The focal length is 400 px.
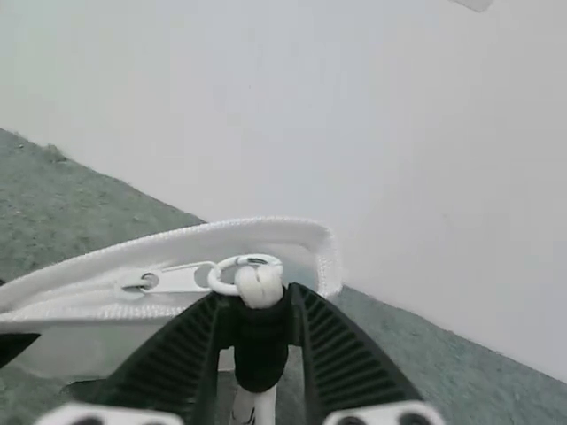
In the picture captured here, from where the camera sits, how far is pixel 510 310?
44.1cm

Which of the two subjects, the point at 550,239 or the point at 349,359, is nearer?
the point at 349,359

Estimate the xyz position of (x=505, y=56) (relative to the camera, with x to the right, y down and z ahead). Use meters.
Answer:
(0.193, -0.142, 0.361)

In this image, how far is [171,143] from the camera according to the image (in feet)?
1.534

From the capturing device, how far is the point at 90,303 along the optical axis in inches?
5.55

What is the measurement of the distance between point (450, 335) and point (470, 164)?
0.618 ft

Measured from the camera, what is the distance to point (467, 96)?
378mm

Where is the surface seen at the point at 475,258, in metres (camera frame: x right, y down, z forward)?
(0.198, 0.049, 0.431)

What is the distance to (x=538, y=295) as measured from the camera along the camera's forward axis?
427 millimetres

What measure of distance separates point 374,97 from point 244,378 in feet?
1.099

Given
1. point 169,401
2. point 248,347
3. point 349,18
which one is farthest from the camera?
point 349,18

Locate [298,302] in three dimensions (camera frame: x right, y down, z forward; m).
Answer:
(0.002, 0.027, 0.119)

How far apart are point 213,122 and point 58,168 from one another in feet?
0.691

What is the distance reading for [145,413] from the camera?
7.8 centimetres

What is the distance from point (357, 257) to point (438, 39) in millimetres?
240

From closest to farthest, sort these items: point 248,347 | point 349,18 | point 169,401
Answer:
point 169,401
point 248,347
point 349,18

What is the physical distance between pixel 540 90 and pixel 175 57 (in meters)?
0.362

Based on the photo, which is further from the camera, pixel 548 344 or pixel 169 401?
pixel 548 344

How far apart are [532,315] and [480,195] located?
0.151 m

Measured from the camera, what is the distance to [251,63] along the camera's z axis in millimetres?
421

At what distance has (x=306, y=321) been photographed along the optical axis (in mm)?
111

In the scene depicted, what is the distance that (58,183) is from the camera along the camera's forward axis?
47.0cm

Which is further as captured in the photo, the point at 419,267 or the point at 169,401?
the point at 419,267
